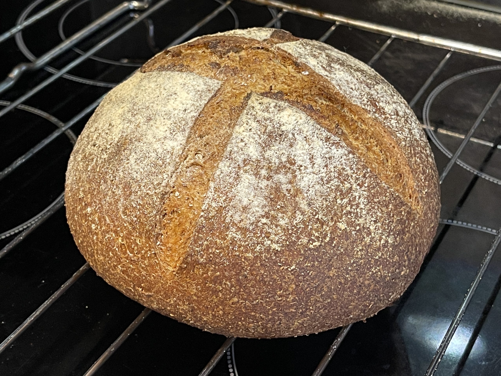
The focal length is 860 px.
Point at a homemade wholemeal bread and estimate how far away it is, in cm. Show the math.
Pixel: (253, 186)
Edges: (68, 174), (439, 201)
Size in the image = √((439 − 68)² + (201 − 174)²) = 372 px
True size ≈ 21.5 cm
Distance = focal length × true size ÷ size in the image = 860 × 21.5 ÷ 372 = 49.7 cm
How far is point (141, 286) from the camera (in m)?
0.504
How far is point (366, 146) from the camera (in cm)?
51.2
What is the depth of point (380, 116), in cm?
52.5
